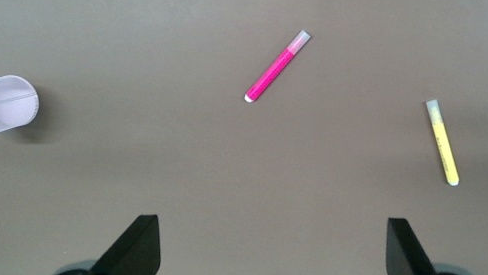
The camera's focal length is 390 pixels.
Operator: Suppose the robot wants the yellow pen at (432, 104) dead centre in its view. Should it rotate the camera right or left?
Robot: right
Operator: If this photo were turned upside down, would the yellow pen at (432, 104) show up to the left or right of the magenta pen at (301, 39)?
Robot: left
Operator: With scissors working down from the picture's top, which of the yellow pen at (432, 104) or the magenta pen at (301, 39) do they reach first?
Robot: the magenta pen
